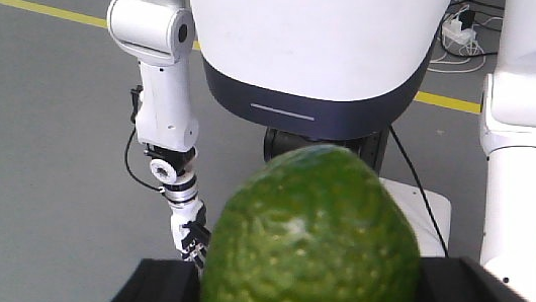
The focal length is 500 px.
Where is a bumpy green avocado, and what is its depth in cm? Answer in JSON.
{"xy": [310, 279], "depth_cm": 10.0}
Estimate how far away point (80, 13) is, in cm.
228.3
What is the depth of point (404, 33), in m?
0.470
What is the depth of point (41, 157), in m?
1.648
